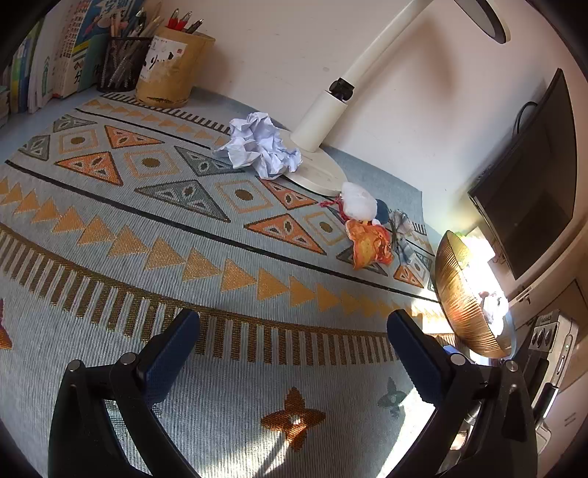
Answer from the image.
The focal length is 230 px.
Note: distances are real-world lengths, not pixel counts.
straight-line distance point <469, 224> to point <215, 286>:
794mm
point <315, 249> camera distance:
218mm
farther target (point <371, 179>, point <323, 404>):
point <371, 179>
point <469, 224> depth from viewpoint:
586mm
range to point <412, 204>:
478mm
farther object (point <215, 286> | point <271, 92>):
point <271, 92>
